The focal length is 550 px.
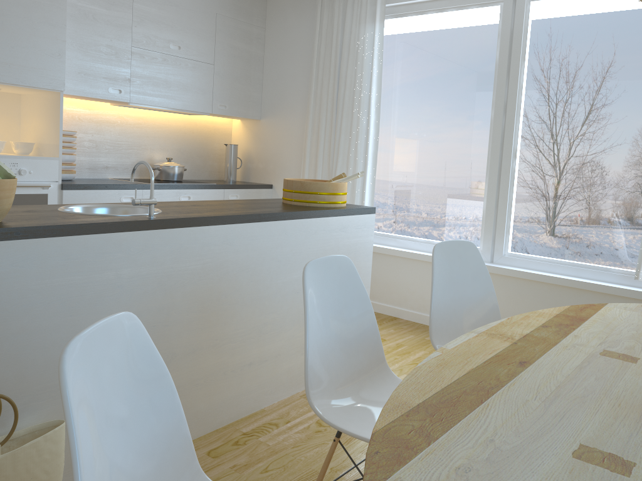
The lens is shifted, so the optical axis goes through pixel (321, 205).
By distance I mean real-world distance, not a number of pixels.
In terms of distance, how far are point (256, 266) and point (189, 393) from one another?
2.00 feet

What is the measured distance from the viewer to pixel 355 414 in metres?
1.67

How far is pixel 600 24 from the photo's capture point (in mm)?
3537

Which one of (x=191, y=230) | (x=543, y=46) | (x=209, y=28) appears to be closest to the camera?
(x=191, y=230)

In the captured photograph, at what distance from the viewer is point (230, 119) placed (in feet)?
18.0

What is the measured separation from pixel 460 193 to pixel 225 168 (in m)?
2.26

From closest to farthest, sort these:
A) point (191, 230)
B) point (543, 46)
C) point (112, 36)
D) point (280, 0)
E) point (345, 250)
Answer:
point (191, 230) < point (345, 250) < point (543, 46) < point (112, 36) < point (280, 0)

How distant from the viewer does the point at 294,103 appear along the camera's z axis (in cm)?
500

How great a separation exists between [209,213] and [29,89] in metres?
1.94

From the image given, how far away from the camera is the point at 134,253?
2027 millimetres

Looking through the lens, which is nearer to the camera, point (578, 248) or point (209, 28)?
point (578, 248)

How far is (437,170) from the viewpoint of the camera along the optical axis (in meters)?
4.26

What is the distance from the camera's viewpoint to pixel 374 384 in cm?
185

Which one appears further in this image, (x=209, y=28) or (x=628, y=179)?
(x=209, y=28)

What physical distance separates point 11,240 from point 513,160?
320 centimetres

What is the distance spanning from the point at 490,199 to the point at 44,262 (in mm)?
3051

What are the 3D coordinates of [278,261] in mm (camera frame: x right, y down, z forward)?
(-203, 268, 2657)

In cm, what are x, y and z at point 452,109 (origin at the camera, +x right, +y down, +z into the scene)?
(99, -72, 417)

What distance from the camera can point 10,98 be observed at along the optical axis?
387cm

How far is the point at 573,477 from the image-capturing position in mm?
894

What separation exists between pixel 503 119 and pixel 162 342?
9.33 ft

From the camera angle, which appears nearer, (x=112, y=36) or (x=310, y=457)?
(x=310, y=457)

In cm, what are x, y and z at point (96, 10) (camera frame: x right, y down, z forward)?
(-158, -137, 390)
